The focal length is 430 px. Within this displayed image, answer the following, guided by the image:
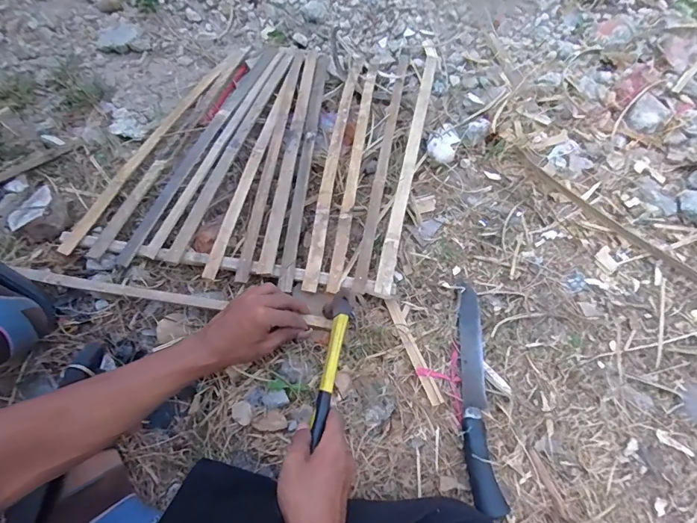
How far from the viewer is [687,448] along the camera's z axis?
52.4 cm

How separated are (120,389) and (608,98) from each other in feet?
2.98

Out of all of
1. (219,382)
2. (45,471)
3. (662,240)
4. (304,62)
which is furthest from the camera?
(304,62)

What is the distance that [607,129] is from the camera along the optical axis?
0.77 meters

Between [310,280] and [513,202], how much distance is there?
0.36m

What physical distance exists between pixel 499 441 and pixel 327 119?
0.58 m

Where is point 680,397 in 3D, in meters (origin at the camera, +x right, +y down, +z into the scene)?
(0.428, 0.176, 0.553)

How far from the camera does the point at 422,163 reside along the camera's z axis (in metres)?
0.72

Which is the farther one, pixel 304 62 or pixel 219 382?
pixel 304 62

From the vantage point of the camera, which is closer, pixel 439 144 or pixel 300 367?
pixel 300 367

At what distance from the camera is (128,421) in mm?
429

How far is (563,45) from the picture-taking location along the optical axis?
2.840 ft

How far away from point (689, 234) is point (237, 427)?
736 millimetres

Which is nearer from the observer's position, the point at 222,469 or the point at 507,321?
the point at 222,469

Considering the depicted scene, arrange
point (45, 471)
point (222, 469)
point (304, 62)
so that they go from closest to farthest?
point (45, 471) < point (222, 469) < point (304, 62)

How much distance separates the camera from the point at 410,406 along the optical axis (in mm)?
540

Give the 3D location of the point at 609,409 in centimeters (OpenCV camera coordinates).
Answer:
(33.0, 18.6, 54.3)

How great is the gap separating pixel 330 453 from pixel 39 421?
0.852 feet

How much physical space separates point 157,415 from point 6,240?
1.220 feet

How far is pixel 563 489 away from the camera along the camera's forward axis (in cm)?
50.1

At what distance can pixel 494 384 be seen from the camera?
552 millimetres

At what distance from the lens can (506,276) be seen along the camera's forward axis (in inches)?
25.24

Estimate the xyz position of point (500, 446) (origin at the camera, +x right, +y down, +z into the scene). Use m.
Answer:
(0.184, 0.223, 0.519)
